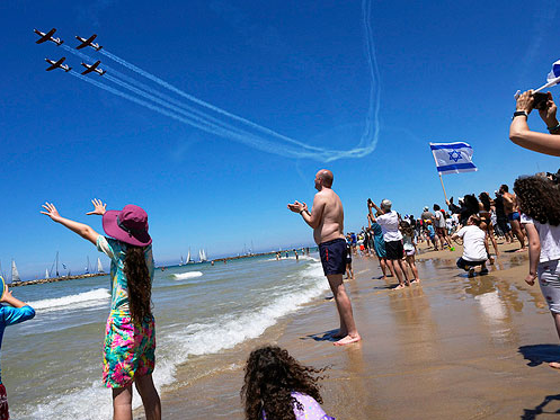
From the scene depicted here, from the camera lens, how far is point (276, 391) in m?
1.79

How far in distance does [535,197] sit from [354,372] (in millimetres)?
2361

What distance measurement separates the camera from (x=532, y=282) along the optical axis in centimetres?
342

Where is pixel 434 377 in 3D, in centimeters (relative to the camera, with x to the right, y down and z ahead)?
(134, 145, 312)

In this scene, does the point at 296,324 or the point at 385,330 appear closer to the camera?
the point at 385,330

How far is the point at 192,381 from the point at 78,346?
14.3 ft

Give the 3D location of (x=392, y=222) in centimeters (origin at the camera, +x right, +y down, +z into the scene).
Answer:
(249, 27, 788)

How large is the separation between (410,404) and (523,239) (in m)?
10.7

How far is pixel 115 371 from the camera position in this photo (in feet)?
8.10

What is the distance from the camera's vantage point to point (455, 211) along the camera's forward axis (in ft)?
53.8

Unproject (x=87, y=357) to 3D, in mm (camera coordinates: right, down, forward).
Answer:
(-3325, 2548, 6346)

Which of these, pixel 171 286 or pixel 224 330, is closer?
pixel 224 330

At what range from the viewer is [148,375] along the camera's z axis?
8.69ft

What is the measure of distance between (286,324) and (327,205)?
10.4 feet

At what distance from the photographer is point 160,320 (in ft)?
31.3

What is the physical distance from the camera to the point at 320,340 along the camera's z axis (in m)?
5.11

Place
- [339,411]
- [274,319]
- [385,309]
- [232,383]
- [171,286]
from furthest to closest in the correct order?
[171,286] → [274,319] → [385,309] → [232,383] → [339,411]

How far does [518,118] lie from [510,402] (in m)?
1.94

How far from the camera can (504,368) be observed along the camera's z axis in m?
3.08

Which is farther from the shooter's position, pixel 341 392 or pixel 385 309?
pixel 385 309

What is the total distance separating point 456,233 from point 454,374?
538 centimetres

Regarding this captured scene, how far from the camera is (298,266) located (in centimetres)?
3206

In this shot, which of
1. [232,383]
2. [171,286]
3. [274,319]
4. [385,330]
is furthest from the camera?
[171,286]
